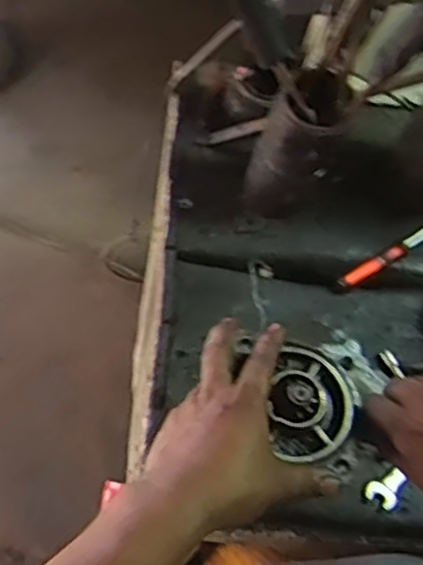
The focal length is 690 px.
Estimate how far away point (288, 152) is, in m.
0.73
